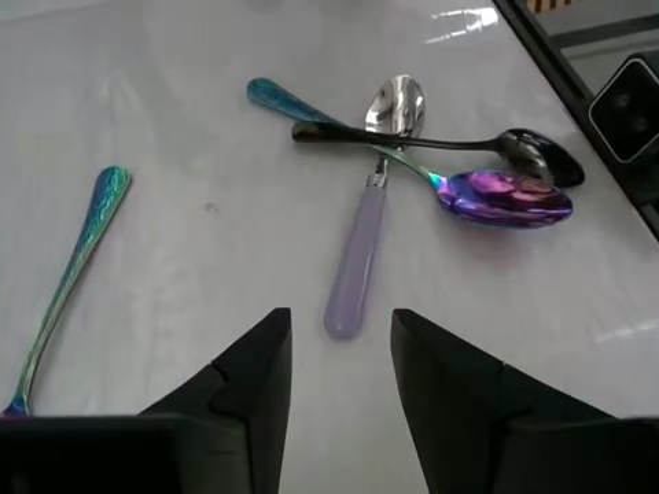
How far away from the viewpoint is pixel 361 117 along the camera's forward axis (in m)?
0.31

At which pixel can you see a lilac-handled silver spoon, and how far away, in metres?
[361, 254], 0.254 metres

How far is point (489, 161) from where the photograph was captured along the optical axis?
296 millimetres

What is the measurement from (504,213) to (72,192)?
256mm

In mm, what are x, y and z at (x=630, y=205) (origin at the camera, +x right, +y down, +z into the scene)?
(184, -26, 283)

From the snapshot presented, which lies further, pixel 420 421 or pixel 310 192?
pixel 310 192

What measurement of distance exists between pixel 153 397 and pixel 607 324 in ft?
0.80

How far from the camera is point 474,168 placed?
292mm

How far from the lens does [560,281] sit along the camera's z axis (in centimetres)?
25.9

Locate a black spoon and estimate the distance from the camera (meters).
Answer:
(441, 140), 0.288 meters

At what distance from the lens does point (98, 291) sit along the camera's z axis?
24.0 centimetres

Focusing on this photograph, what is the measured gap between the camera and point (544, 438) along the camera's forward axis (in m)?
0.05

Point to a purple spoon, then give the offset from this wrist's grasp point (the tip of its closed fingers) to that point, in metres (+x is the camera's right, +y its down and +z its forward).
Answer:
[503,196], offset (0.090, -0.047, 0.135)

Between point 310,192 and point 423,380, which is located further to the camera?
point 310,192

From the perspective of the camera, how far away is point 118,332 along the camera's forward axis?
0.751ft

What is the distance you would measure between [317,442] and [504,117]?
0.816 feet

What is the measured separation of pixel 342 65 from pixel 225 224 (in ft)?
0.53

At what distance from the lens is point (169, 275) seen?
24.7 cm

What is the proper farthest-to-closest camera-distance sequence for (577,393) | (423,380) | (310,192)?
(310,192) > (577,393) > (423,380)

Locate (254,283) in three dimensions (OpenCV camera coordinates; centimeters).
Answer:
(-4.2, 2.0, 24.8)
